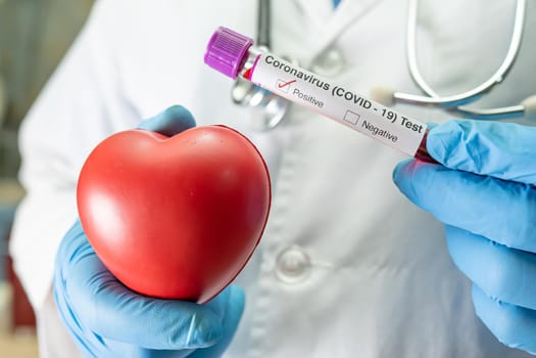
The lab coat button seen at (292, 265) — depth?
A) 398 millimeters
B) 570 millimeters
A
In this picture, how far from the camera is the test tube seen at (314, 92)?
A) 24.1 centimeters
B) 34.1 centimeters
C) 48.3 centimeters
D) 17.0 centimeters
B
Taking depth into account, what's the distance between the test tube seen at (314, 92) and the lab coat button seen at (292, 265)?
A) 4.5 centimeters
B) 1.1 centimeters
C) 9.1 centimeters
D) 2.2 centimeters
C
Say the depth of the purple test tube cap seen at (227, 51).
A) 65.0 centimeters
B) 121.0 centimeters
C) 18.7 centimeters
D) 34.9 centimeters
D
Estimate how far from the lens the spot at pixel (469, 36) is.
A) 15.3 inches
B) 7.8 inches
A
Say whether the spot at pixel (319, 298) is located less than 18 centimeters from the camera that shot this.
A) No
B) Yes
A
